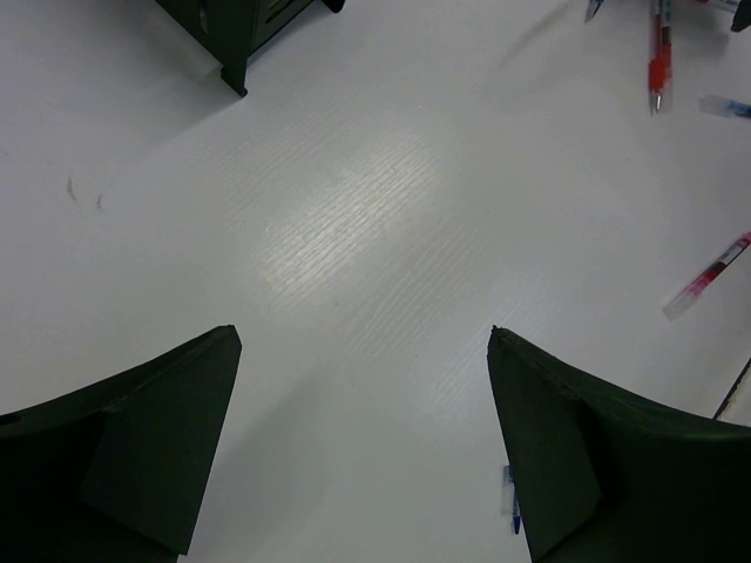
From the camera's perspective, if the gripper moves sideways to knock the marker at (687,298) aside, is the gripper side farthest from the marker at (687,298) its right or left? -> left
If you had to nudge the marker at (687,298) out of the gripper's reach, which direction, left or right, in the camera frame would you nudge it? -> right
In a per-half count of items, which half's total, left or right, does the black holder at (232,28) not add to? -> right
